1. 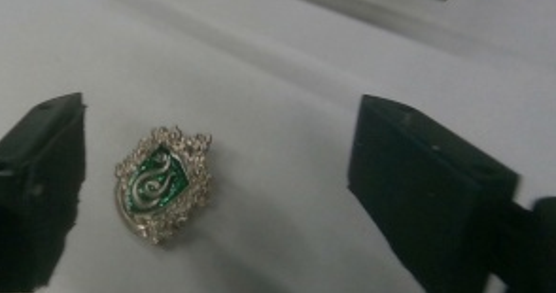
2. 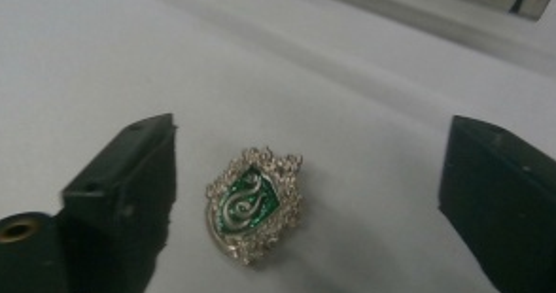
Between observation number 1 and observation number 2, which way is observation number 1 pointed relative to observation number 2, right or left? right
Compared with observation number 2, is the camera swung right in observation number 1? yes
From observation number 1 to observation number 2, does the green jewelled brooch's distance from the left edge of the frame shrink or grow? grow
